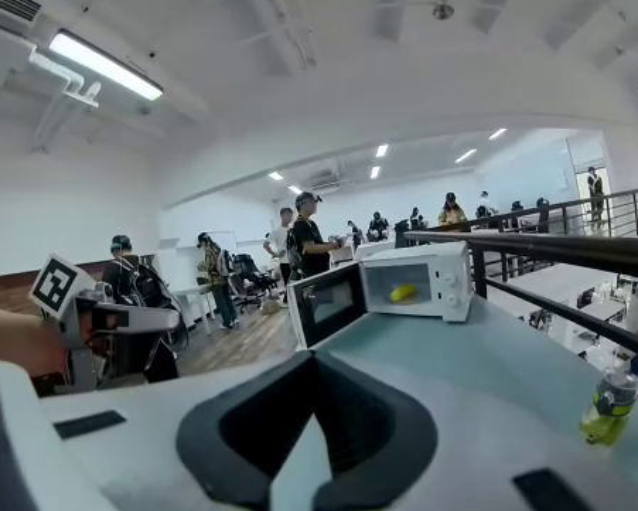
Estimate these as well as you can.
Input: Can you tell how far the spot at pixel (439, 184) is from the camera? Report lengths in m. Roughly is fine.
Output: 5.08 m
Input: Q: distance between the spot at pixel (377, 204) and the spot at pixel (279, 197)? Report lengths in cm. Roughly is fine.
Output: 256 cm
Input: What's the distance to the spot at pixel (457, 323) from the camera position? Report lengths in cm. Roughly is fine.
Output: 66 cm
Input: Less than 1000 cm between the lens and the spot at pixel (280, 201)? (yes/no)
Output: Yes
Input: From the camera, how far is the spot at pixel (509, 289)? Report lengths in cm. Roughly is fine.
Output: 72 cm
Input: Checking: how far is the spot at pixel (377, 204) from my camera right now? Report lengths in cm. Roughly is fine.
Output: 539 cm
